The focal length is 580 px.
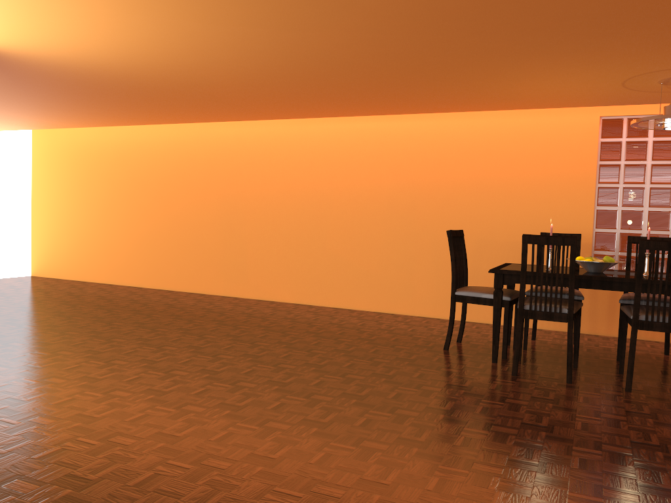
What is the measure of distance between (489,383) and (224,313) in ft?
8.51

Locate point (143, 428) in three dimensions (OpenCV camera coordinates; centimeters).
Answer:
(-76, 70, 229)

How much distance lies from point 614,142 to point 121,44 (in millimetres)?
3607

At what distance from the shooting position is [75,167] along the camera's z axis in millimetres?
6813

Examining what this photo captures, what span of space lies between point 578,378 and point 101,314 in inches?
141

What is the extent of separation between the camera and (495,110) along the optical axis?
443cm

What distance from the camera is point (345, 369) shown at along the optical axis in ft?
10.8

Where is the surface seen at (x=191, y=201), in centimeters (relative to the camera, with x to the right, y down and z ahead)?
(-153, -53, 616)

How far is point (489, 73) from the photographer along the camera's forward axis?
3.35 m

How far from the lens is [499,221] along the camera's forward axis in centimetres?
487

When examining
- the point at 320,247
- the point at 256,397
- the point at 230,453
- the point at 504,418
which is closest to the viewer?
the point at 230,453

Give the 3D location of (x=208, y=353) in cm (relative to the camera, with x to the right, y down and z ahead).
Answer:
(-78, 62, 355)

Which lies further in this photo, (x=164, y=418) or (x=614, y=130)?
(x=614, y=130)

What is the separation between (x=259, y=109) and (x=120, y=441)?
3.18 meters

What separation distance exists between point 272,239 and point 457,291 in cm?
244

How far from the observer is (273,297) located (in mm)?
5790

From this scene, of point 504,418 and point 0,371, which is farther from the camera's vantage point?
point 0,371

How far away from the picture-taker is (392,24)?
8.41 ft

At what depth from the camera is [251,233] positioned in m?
5.86

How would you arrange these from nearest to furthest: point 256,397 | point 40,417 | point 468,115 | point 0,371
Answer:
point 40,417 < point 256,397 < point 0,371 < point 468,115

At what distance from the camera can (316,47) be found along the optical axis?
2953 mm

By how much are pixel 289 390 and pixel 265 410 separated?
32 cm

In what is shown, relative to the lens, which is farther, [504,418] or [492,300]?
[492,300]
